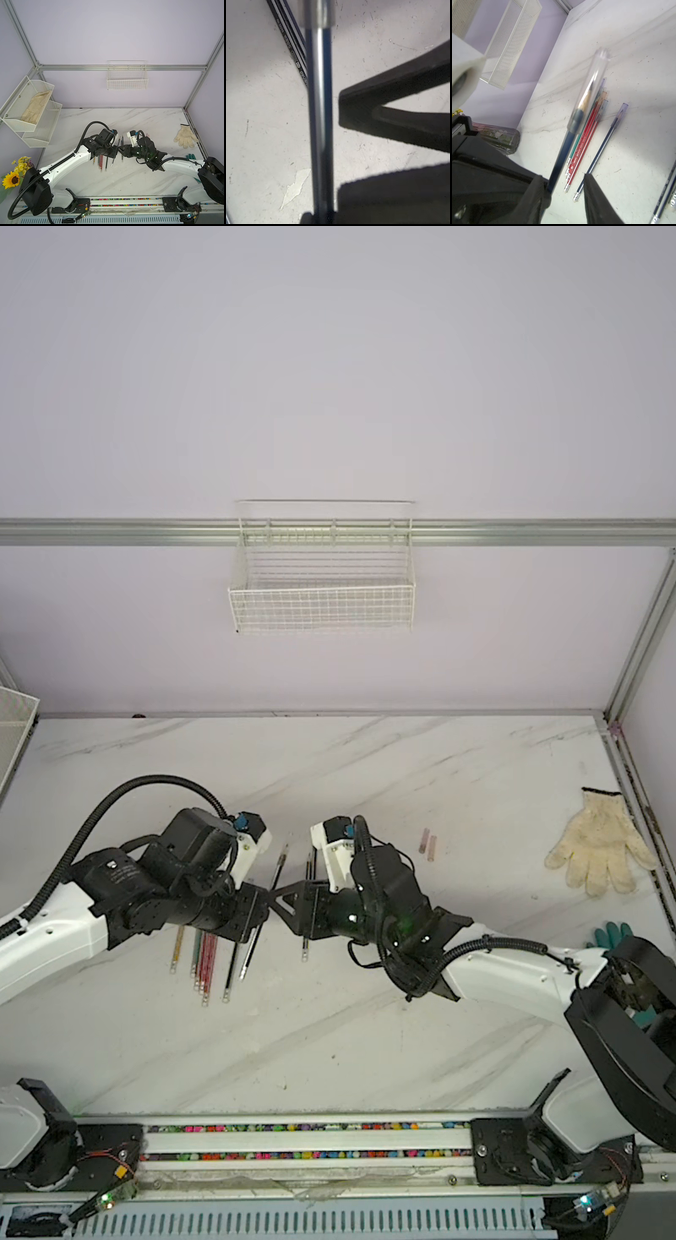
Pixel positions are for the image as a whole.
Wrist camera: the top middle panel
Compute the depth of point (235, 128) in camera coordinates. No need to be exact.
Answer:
about 22 centimetres
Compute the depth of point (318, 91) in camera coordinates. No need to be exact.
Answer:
about 7 centimetres
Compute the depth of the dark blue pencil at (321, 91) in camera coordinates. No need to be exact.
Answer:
about 7 centimetres
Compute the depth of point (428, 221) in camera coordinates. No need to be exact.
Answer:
about 7 centimetres
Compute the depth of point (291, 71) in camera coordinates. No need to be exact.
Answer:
about 23 centimetres
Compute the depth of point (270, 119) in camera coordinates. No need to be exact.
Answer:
about 23 centimetres
